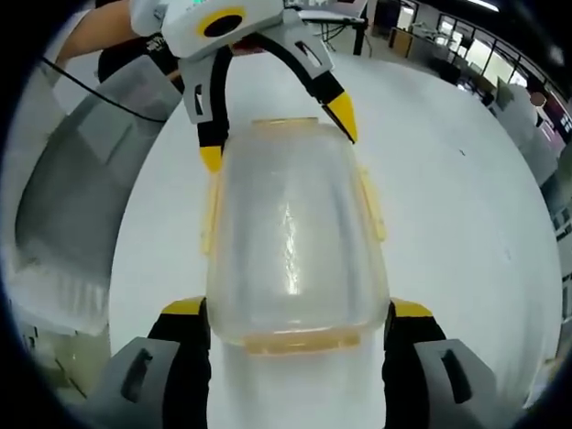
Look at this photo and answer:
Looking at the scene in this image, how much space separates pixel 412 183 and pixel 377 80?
0.34 metres

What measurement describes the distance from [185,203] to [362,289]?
21.0 centimetres

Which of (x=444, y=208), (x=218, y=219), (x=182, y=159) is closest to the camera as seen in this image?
(x=218, y=219)

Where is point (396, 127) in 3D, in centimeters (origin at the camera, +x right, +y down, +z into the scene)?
(18.6, -14.8, 26.8)

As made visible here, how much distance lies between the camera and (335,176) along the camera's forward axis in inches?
5.22

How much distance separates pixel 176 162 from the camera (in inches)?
9.81

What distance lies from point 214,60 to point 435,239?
28.3 centimetres

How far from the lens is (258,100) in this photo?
31.0cm

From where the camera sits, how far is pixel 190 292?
16.7 centimetres

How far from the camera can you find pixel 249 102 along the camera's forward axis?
30.9 centimetres

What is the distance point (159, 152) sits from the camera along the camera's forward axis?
0.27m

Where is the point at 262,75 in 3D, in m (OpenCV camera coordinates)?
(-0.058, -0.327, 0.372)

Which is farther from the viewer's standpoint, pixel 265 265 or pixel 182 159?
pixel 182 159

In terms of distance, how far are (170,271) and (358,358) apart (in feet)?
0.68

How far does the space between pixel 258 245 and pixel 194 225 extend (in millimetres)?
125

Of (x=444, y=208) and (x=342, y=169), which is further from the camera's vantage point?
(x=444, y=208)

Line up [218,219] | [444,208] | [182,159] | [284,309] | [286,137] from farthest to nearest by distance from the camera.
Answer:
[182,159], [444,208], [286,137], [218,219], [284,309]

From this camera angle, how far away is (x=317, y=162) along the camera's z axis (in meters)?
0.14

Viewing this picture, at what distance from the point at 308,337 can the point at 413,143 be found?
1.025 ft

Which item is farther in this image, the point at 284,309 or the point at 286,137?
the point at 286,137

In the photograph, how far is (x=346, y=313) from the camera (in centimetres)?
9.2

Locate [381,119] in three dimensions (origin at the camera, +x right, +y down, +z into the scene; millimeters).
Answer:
(163, -165, 278)

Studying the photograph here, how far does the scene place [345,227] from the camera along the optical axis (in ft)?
0.38
